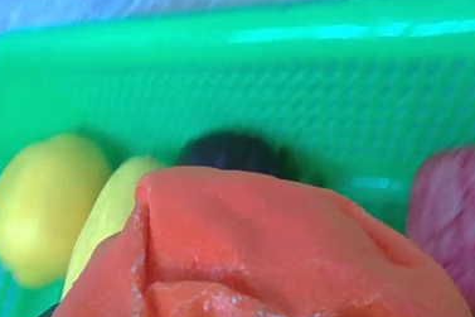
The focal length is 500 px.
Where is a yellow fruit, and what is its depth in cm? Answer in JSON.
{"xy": [45, 192], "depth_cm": 26.1}
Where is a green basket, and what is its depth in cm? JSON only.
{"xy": [367, 83], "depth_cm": 18.0}
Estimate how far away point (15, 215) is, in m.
0.257
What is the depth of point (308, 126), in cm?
21.5
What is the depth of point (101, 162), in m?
0.287
